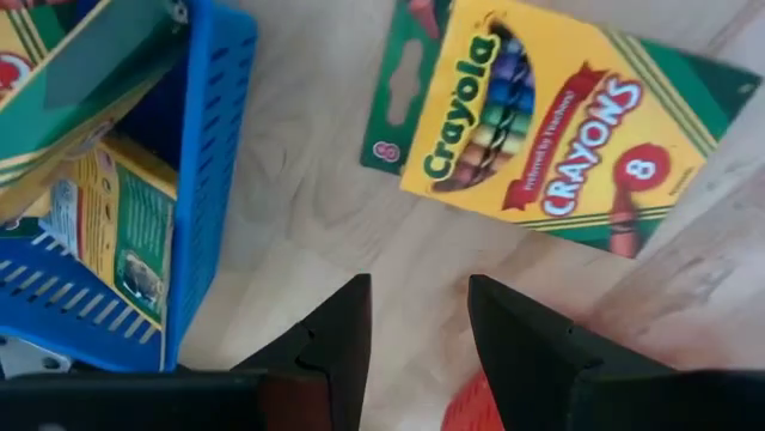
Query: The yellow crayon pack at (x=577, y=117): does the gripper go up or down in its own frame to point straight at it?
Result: up
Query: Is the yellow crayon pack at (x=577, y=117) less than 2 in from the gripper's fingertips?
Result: no
